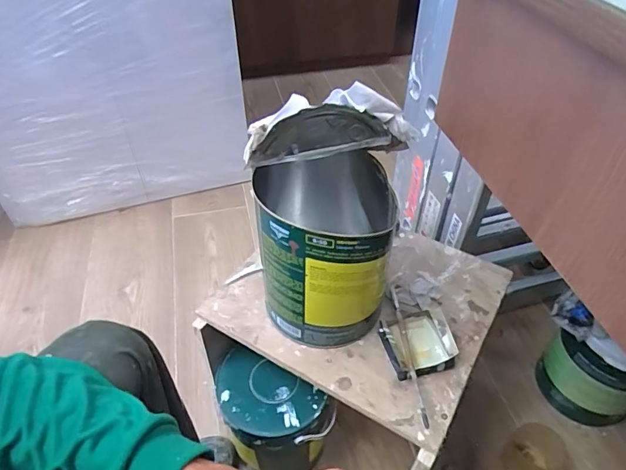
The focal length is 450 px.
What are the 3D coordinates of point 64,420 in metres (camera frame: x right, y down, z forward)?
(-0.168, 0.126, 0.306)

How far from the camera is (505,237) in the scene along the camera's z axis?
0.864 m

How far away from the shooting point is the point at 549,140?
0.319m

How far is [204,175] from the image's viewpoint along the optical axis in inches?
47.86

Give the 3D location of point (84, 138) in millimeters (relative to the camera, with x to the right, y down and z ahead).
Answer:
(-505, -214, 1000)

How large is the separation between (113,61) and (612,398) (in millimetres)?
1090

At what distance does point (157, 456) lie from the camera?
0.292 meters

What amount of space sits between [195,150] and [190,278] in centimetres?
33.5

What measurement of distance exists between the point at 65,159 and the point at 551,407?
1134 millimetres

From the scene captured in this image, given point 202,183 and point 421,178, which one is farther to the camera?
point 202,183

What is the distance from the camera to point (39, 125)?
0.939 metres

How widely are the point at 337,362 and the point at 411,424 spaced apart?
0.112 m

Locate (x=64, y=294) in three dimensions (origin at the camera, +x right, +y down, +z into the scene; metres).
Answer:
(-0.547, 0.131, 0.995)

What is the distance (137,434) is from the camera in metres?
0.303

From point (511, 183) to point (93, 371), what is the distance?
37.2cm

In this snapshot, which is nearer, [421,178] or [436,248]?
[436,248]

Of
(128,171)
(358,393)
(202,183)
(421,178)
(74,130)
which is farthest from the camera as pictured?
(202,183)

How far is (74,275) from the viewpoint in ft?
3.396

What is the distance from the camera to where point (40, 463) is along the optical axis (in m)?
0.301

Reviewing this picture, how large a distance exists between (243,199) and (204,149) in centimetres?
16.9

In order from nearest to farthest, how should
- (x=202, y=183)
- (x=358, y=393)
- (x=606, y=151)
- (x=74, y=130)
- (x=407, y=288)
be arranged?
(x=606, y=151) < (x=358, y=393) < (x=407, y=288) < (x=74, y=130) < (x=202, y=183)

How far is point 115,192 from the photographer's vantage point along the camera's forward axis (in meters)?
1.127

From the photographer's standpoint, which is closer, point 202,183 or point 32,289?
point 32,289
